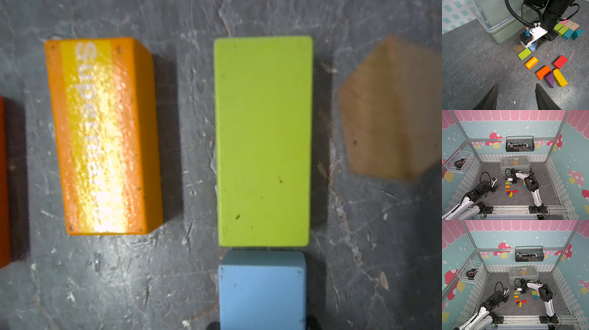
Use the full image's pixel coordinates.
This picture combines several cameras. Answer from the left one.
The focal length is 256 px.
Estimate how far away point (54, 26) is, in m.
0.090
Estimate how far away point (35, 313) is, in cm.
10.3
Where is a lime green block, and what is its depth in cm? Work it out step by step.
Location: (263, 140)
Edges: (216, 141), (311, 141)
Size in the image = 311 - 216 = 95 px
Real size: about 2.9 cm
Depth = focal length * real size / size in the image = 256 * 2.9 / 95 = 7.8 cm
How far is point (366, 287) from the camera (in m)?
0.099
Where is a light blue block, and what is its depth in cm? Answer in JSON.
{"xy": [261, 293], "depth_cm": 8.2}
